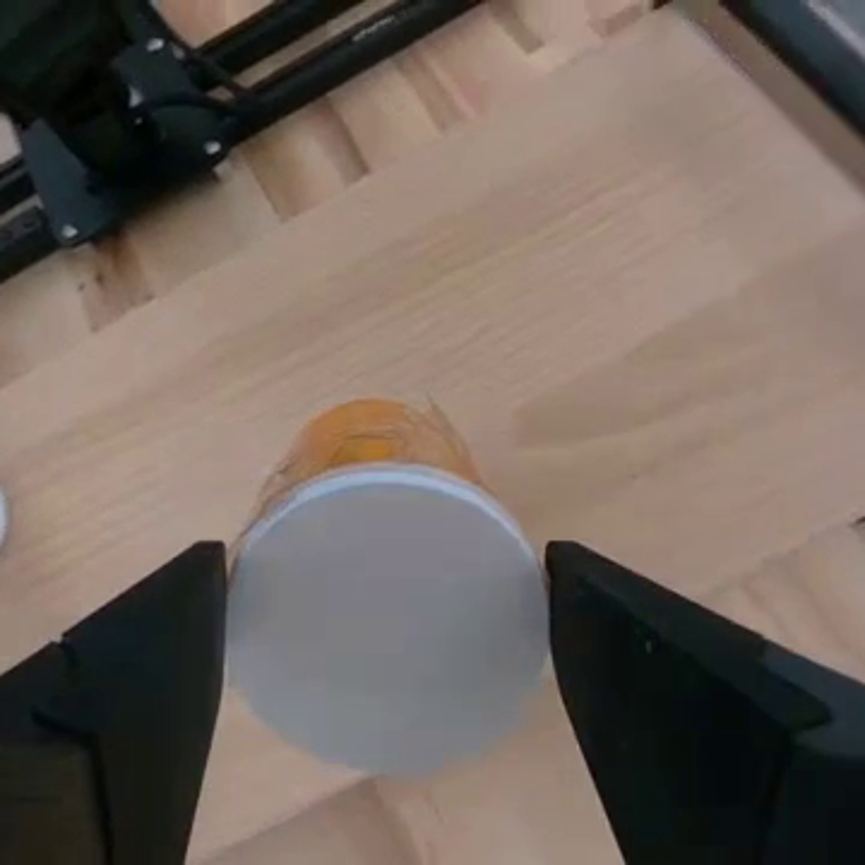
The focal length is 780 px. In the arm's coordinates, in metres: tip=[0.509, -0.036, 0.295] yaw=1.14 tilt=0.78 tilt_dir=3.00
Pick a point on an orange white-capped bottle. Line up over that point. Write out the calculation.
Orange white-capped bottle: at (385, 611)
Going straight down, the gripper lands at: (395, 571)
Gap right in the image ≈ -0.002 m
Gap up in the image ≈ -0.005 m
Image right, in the arm's axes = (cos(yaw), sin(yaw)) = (cos(1.14), sin(1.14)) = (0.418, 0.909)
Image up, in the arm's axes = (-sin(yaw), cos(yaw)) = (-0.909, 0.418)
Move = gap right × image right + gap up × image up = -0.002 × (0.418, 0.909) + (-0.005) × (-0.909, 0.418) = (0.004, -0.004) m
New position = tip + move = (0.509, -0.036) + (0.004, -0.004) = (0.513, -0.040) m
Length of the move = √(0.004² + (-0.004)²) = 0.006 m
Lined up to begin with (within 0.02 m)? 0.006 < 0.02, so yes
